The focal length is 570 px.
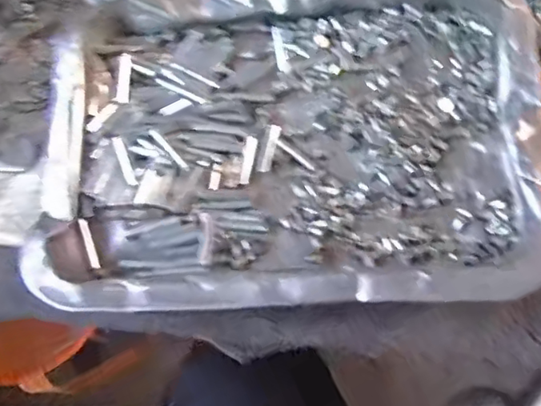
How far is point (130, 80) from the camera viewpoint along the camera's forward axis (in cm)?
32.7

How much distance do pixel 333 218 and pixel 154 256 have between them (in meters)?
0.09

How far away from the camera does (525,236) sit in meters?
0.26

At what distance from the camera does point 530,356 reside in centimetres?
26.7

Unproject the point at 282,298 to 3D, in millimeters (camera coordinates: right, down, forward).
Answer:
(6, 42, 256)

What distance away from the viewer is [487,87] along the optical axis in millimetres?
292

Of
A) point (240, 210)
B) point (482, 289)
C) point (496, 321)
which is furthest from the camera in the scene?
point (240, 210)

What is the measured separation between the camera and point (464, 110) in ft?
0.96

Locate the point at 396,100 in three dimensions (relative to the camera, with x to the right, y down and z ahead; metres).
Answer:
(0.068, -0.056, 0.302)

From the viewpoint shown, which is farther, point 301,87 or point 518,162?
point 301,87

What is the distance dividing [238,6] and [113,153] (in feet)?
0.36

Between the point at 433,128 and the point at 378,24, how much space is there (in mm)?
70

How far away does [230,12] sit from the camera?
327 millimetres

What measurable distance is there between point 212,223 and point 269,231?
30 mm

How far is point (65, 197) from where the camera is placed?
0.31 metres

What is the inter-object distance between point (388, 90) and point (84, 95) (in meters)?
0.17

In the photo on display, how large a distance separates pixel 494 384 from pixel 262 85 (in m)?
0.20

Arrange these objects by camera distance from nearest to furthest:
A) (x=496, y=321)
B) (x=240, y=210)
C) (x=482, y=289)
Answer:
(x=482, y=289)
(x=496, y=321)
(x=240, y=210)

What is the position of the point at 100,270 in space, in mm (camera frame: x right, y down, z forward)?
(-87, 34, 304)

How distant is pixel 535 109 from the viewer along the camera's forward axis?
0.882ft

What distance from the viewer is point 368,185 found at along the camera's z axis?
292 mm

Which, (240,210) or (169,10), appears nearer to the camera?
(240,210)
